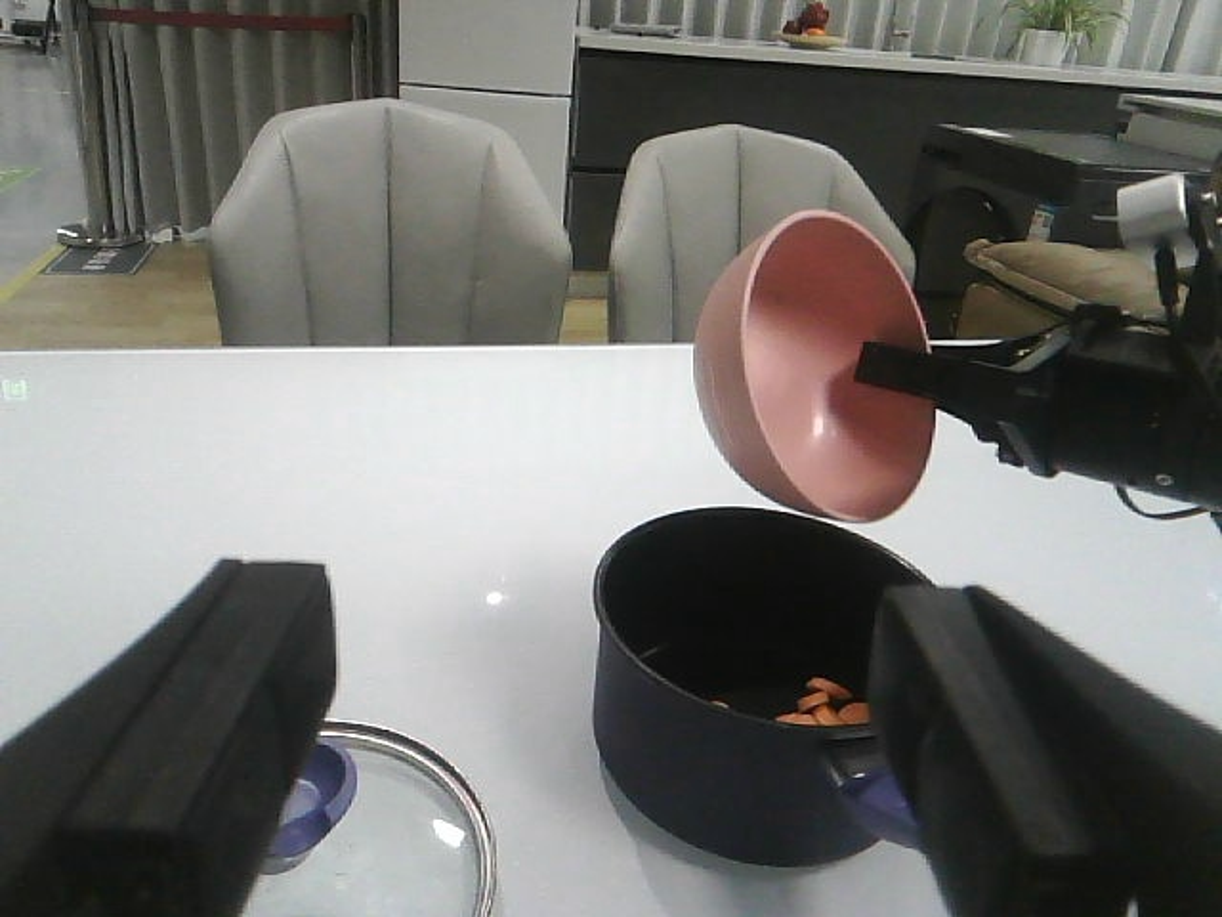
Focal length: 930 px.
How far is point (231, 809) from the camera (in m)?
0.07
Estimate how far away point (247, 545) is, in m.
0.60
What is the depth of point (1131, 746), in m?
0.07
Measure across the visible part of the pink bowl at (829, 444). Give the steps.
Actual span ≈ 13.0 cm
Edge pixels: (814, 211), (814, 512)
Apparent span = 512 − 211 = 301 px
